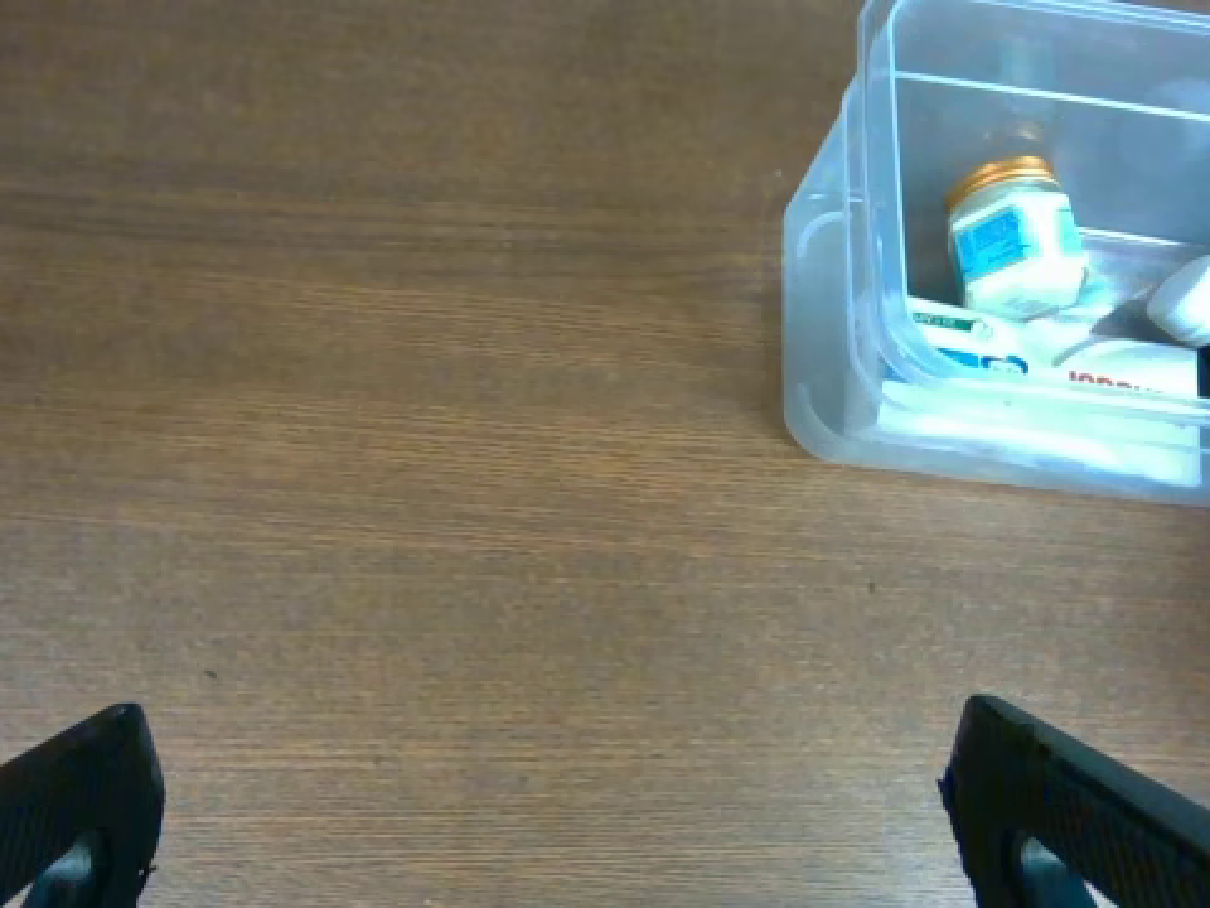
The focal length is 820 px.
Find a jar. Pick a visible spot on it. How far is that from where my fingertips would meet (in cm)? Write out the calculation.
Where the fingertips would meet: at (554, 746), depth ≈ 9.5 cm
Jar: at (1009, 218), depth ≈ 28.9 cm
Forward = object depth - fingertip depth = 28.9 - 9.5 = 19.4 cm
Right of the fingertips ≈ 16.0 cm
Down from the fingertips ≈ -11.8 cm
Distance = sqrt(forward^2 + right^2 + down^2) = sqrt(19.4^2 + 16.0^2 + (-11.8)^2) = 27.8 cm
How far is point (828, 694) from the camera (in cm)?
27.5
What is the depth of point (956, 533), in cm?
29.6
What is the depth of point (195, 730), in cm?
24.9
